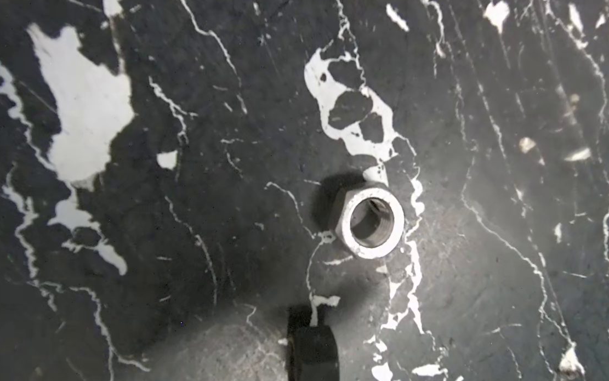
closer: the black nut at pixel column 311, row 371 or the silver nut at pixel column 370, row 224:
black nut
the surface at column 187, row 325 camera distance (millimeters):
127
the surface at column 462, row 248 distance to camera (millimeters):
143
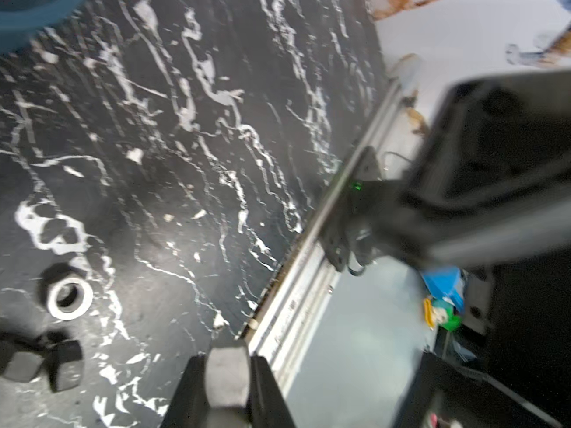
closer: the aluminium rail at pixel column 300, row 285 or the dull grey metal hex nut at pixel column 226, row 392:
dull grey metal hex nut
the black white-veined marble desktop at pixel column 163, row 131 camera distance (millimeters):
211
the surface at column 159, row 405 distance to camera (millimeters):
213
